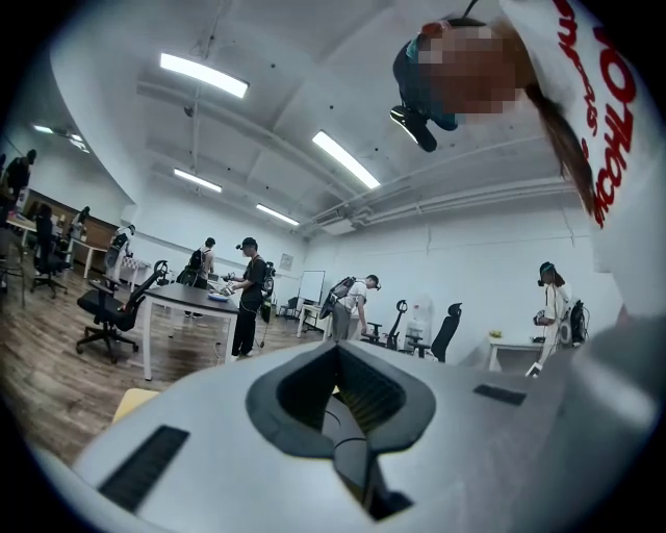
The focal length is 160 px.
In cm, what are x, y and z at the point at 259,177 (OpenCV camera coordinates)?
(-175.7, -209.4, 323.6)

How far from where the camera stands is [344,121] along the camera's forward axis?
76.69 inches

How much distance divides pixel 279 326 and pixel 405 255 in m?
3.386

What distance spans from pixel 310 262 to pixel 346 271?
66.07 inches

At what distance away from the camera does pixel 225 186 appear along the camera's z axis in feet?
11.006

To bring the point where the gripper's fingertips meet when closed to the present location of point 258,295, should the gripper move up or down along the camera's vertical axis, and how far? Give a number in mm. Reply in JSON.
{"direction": "down", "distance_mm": 311}

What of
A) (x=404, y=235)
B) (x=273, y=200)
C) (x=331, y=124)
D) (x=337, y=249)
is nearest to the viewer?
(x=331, y=124)

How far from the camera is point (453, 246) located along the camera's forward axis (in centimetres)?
232.2

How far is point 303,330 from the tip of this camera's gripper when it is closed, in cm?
413.7

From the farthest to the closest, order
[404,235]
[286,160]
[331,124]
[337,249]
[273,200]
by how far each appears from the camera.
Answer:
[337,249] → [273,200] → [404,235] → [286,160] → [331,124]

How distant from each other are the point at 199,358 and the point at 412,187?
14.589 ft

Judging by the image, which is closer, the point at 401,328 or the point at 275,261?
the point at 401,328

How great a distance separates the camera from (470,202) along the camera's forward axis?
186.3cm

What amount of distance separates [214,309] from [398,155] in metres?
3.443

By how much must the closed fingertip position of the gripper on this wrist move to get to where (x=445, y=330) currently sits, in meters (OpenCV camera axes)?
(1.319, 0.716, 1.449)

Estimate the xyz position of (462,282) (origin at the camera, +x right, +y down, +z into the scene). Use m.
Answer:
(2.049, 0.269, 2.094)

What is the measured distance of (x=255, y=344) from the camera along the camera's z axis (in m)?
2.265

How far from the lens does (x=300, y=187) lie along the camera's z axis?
3.541 metres

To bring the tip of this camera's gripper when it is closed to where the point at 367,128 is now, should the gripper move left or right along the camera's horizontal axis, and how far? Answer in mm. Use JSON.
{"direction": "right", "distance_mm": 534}

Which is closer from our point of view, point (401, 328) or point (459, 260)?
point (459, 260)

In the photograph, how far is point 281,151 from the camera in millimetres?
2352

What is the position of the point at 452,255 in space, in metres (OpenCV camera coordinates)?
(2.006, -0.174, 2.304)

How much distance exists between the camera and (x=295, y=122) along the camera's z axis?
2.009m

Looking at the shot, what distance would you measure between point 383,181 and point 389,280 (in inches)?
82.32

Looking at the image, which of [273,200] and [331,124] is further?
[273,200]

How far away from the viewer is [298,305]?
192.23 inches

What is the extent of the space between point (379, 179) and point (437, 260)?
78.79 inches
